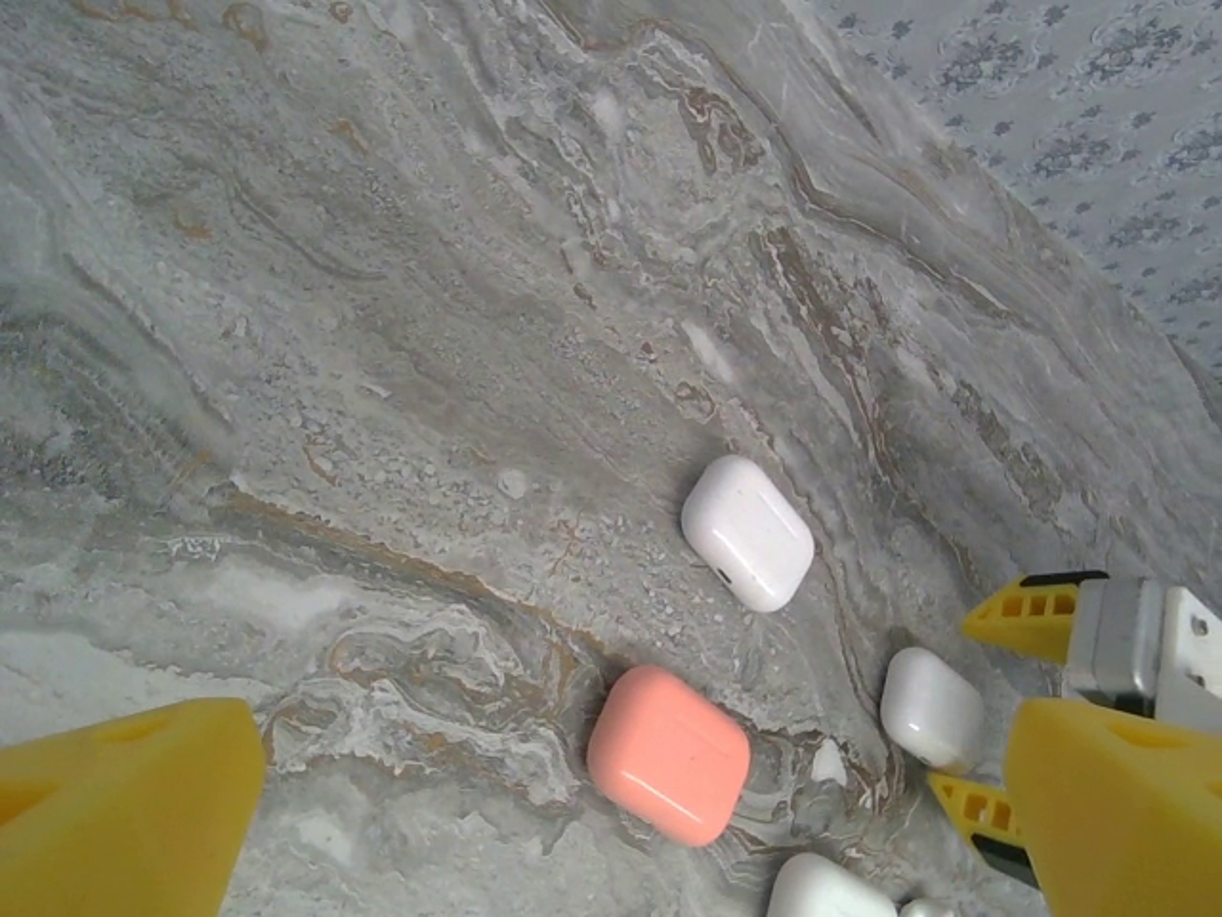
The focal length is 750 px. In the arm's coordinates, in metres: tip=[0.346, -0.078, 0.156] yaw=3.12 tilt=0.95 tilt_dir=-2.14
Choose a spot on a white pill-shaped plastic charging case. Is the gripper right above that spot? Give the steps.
White pill-shaped plastic charging case: at (812, 887)
Where the gripper would land: (325, 722)
Gap right in the image: about 0.171 m
Gap up in the image: about -0.057 m
Image right, in the arm's axes = (cos(yaw), sin(yaw)) = (cos(3.12), sin(3.12)) = (-1.000, 0.022)
Image up, in the arm's axes = (-sin(yaw), cos(yaw)) = (-0.022, -1.000)
Move = gap right * image right + gap up * image up = 0.171 * (-1.000, 0.022) + (-0.057) * (-0.022, -1.000) = (-0.170, 0.061) m
Goal = tip + move = (0.346, -0.078) + (-0.170, 0.061) = (0.176, -0.017) m
Distance to move = sqrt((-0.170)^2 + 0.061^2) = 0.181 m
Lined up (within 0.02 m)? 0.181 >= 0.02, so no
